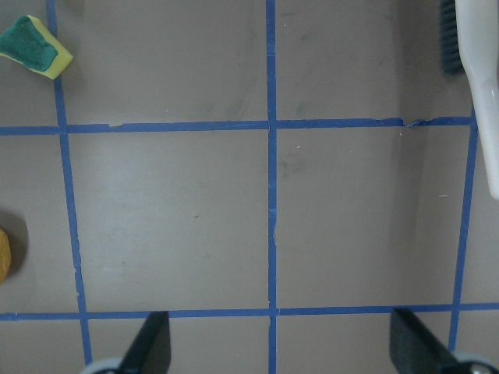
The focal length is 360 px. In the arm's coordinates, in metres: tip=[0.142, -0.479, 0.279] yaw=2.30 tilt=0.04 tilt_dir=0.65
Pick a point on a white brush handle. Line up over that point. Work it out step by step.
White brush handle: pixel (477, 15)
Spot straight below the gripper: (262, 204)
Offset right in the image ≈ 0.212 m
Offset up in the image ≈ 0.195 m
Image right, in the arm's axes = (cos(yaw), sin(yaw)) = (cos(2.30), sin(2.30)) = (-0.666, 0.746)
Image up, in the arm's axes = (-sin(yaw), cos(yaw)) = (-0.746, -0.666)
Move = offset right × image right + offset up × image up = 0.212 × (-0.666, 0.746) + 0.195 × (-0.746, -0.666) = (-0.287, 0.028) m
Target = tip + move = (0.142, -0.479) + (-0.287, 0.028) = (-0.145, -0.451) m
Length of the move = √((-0.287)² + 0.028²) = 0.288 m
Lined up to begin with (within 0.02 m)? 0.288 ≥ 0.02, so no
